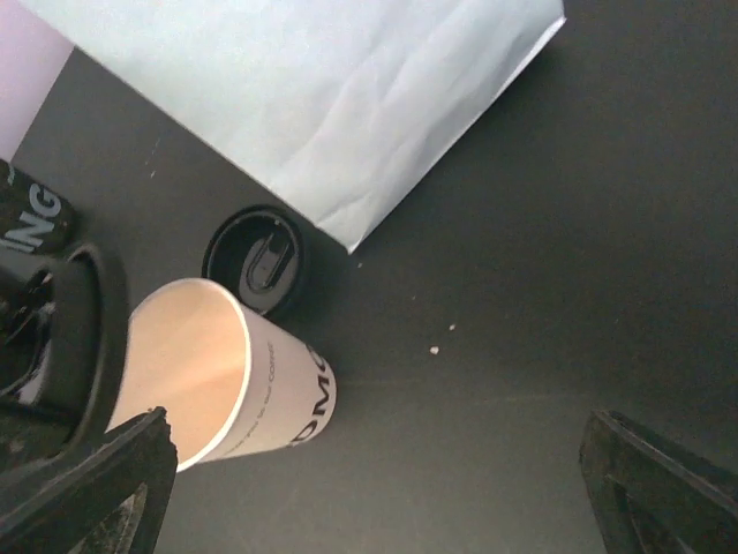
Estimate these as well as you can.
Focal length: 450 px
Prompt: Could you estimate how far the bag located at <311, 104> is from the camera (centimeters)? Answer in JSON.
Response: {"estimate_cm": 21.1}

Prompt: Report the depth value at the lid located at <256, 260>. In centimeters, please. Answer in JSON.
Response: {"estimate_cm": 34.3}

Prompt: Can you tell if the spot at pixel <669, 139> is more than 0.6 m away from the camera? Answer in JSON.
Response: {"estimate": false}

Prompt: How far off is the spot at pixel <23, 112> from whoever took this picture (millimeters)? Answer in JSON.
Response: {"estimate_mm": 626}

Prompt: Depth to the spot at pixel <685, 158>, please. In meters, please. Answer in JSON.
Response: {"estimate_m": 0.252}

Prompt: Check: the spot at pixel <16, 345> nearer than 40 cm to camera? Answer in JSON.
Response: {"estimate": true}

